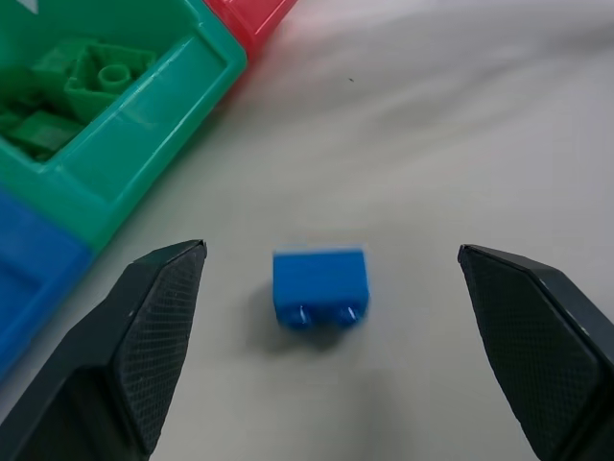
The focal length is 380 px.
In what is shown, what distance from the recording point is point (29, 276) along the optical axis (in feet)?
0.386

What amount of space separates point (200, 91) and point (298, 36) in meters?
0.130

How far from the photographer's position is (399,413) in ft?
0.375

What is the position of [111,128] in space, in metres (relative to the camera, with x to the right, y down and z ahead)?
(-0.077, -0.041, 0.148)

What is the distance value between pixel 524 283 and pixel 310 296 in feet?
0.232

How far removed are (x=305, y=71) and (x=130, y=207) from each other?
0.149 meters

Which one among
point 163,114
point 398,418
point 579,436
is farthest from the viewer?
point 163,114

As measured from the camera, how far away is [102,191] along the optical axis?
0.141 metres

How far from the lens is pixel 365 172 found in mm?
183

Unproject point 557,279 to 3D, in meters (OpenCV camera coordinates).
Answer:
(0.048, 0.009, 0.071)

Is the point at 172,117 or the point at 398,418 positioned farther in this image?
the point at 172,117

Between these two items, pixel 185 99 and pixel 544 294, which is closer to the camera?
pixel 544 294

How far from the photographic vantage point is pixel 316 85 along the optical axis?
233 millimetres

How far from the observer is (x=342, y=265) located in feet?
0.444

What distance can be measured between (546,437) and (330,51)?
9.87 inches

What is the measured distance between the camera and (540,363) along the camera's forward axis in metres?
0.068

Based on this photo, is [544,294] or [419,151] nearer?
[544,294]

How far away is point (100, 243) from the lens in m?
0.137

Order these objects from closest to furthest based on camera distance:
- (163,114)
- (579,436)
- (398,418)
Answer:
(579,436) < (398,418) < (163,114)

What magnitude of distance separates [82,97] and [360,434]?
18.6 centimetres

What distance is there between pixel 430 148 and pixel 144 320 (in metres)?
0.165

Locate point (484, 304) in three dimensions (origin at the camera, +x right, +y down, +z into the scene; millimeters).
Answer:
(43, 17, 90)

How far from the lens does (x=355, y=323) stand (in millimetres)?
139
